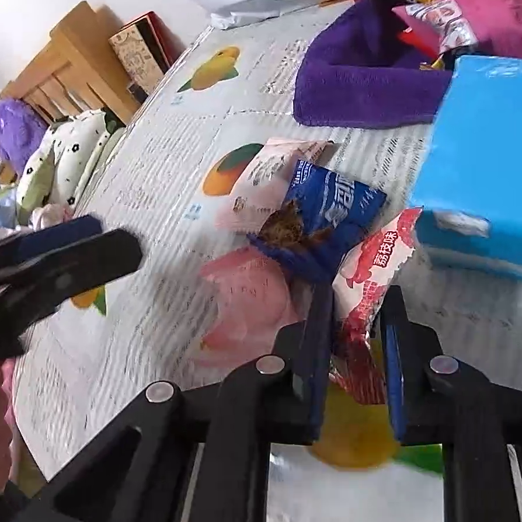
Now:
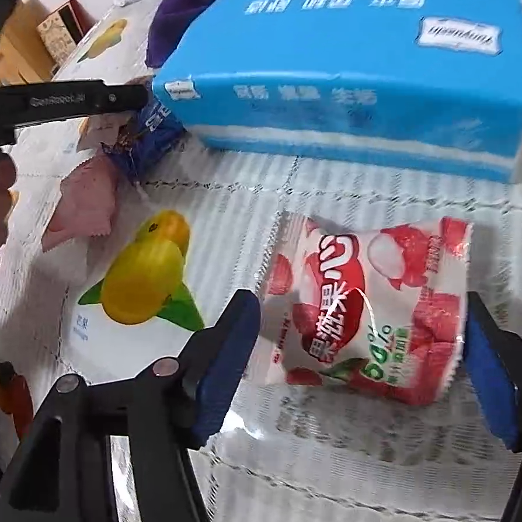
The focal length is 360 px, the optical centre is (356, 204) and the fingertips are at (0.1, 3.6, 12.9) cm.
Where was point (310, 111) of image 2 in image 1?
out of view
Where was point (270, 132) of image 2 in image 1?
out of view
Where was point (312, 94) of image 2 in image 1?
out of view
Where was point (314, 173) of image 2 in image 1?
out of view
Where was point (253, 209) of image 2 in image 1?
[506, 344]
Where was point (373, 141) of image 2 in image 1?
out of view
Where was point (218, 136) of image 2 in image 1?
[464, 261]
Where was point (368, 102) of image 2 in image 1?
out of view
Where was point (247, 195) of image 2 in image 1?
[494, 328]
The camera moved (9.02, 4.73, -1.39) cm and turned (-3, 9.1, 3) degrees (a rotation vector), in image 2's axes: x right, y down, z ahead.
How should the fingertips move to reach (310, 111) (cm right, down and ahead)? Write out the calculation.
Match in image 1: out of view, so can't triangulate
Depth ≈ 12.7 cm
Right of the camera = (x − centre x) × depth / focal length = (310 − 356) × 12.7 / 360 = -1.6 cm
Down from the camera = (y − centre y) × depth / focal length = (111 − 204) × 12.7 / 360 = -3.3 cm
From the fingertips = (right, down, depth) − fingertips = (-1.6, -3.3, 12.7) − (0.1, 3.6, 12.9) = (-1.7, -6.9, -0.2) cm
Between the fingers? no
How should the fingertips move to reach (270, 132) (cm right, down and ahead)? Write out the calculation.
Match in image 1: out of view, so can't triangulate
Depth ≈ 15.1 cm
Right of the camera = (x − centre x) × depth / focal length = (270 − 356) × 15.1 / 360 = -3.6 cm
Down from the camera = (y − centre y) × depth / focal length = (132 − 204) × 15.1 / 360 = -3.0 cm
From the fingertips = (right, down, depth) − fingertips = (-3.6, -3.0, 15.1) − (0.1, 3.6, 12.9) = (-3.7, -6.6, 2.2) cm
Between the fingers? no
